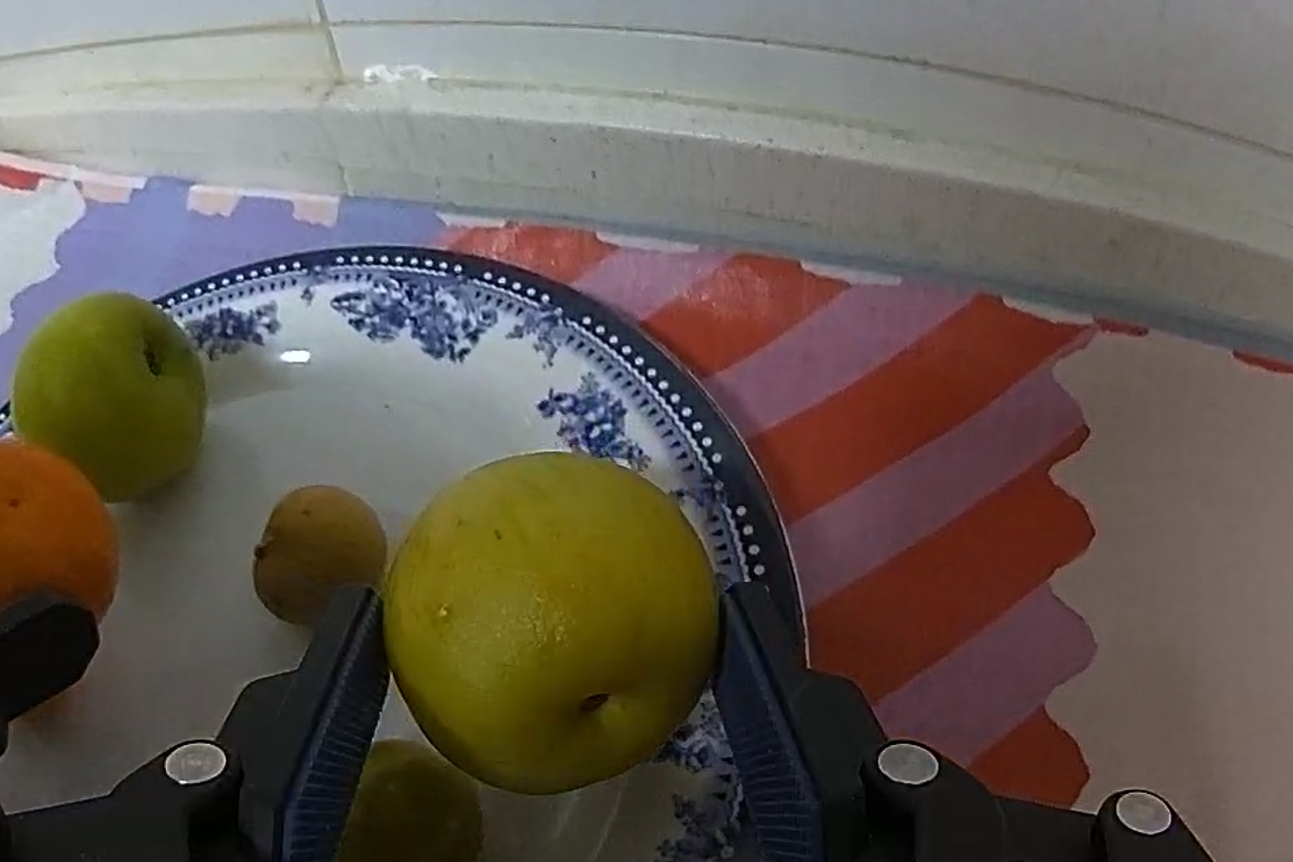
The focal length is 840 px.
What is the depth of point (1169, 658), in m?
0.130
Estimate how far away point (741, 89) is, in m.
0.189
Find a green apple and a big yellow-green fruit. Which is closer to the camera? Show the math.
Green apple: at (110, 382), depth ≈ 16.3 cm
Big yellow-green fruit: at (548, 592), depth ≈ 9.8 cm
Depths: 9.8 < 16.3
Answer: big yellow-green fruit
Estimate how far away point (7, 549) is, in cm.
11.6
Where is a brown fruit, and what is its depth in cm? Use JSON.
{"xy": [321, 536], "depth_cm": 15.0}
